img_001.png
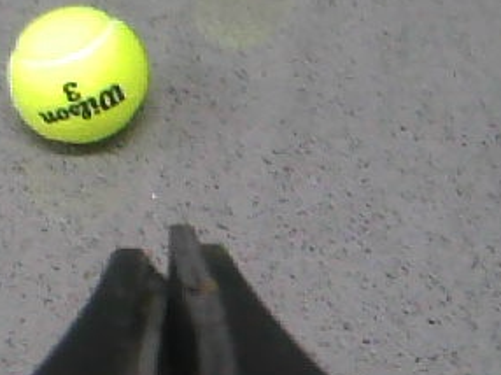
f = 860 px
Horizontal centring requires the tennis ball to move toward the right.
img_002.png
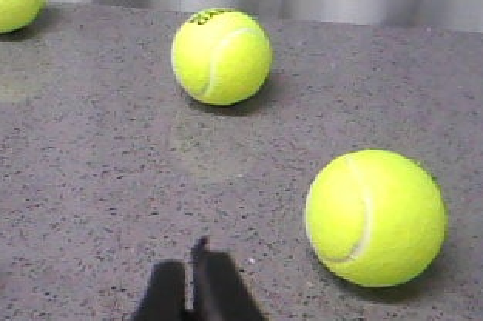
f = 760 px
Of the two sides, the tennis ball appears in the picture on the right.
